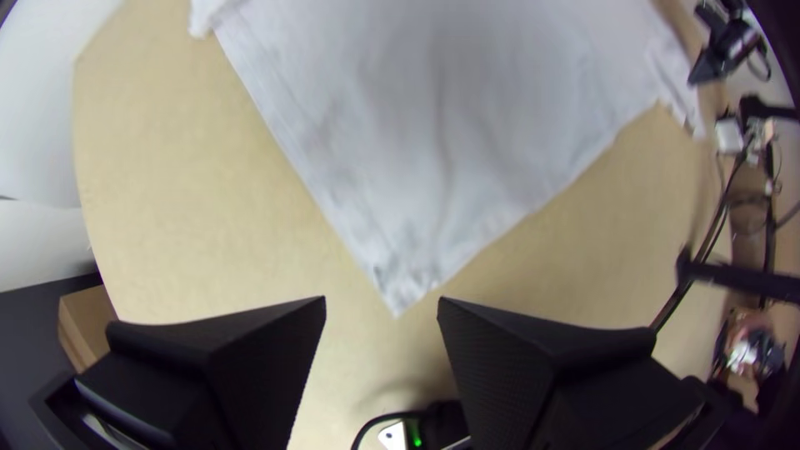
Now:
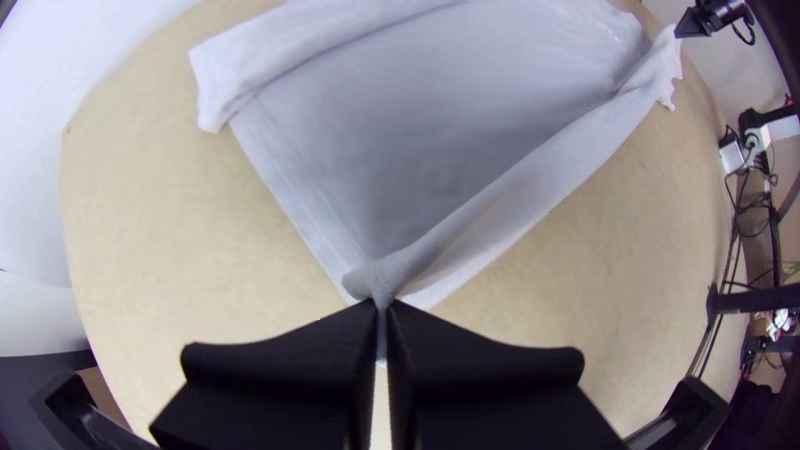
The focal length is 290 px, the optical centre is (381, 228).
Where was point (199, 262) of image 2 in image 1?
[178, 135]
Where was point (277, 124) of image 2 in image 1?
[250, 29]
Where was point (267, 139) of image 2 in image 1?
[241, 40]
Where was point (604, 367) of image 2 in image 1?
[539, 274]
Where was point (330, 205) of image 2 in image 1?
[281, 85]
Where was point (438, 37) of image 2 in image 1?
out of view
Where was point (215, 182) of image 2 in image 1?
[198, 75]
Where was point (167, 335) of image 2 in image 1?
[146, 200]
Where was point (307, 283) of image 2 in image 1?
[254, 144]
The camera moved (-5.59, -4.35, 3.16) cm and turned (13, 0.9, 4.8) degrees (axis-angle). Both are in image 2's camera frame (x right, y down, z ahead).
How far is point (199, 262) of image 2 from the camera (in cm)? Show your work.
Match in image 1: (178, 135)
Lens distortion: too large to triangulate
Depth ≈ 17.3 cm
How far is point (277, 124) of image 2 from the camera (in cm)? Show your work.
Match in image 1: (250, 29)
Lens distortion: too large to triangulate
Depth ≈ 19.3 cm
